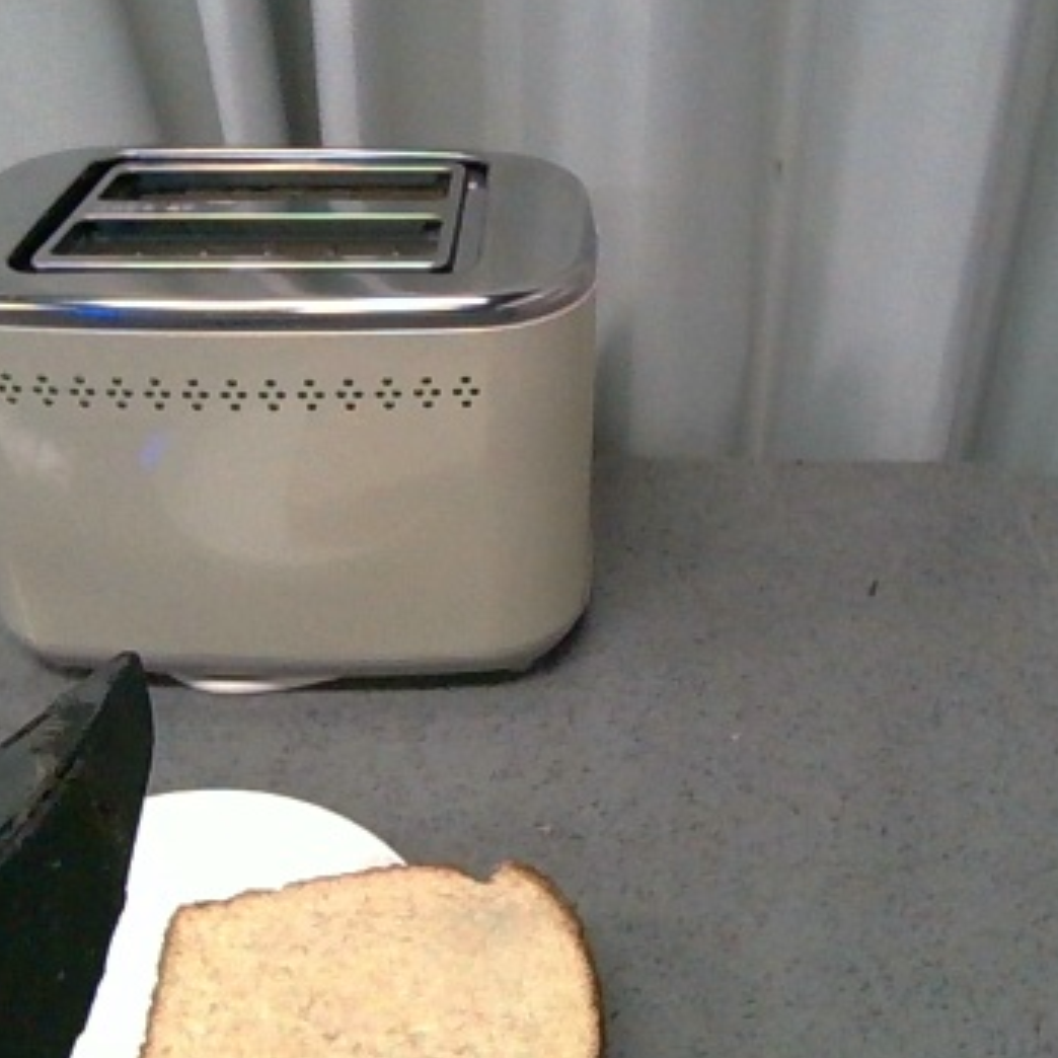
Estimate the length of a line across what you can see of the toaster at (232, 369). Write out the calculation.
Actual size ~ 22.6 cm
Edge pixels: (232, 150), (232, 688)
Size in the image = 688 - 150 = 538 px
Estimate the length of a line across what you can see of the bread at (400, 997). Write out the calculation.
Actual size ~ 13.5 cm
Edge pixels: (156, 997), (597, 997)
Size in the image = 597 - 156 = 441 px
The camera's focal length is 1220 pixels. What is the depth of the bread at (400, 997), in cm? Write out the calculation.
Distance = focal length * actual size / size in the image = 1220 * 13.5 / 441 = 37.3 cm
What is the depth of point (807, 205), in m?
0.626
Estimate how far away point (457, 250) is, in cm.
43.7
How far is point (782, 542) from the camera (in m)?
0.586
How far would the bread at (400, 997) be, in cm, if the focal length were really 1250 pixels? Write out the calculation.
Distance = focal length * actual size / size in the image = 1250 * 13.5 / 441 = 38.3 cm
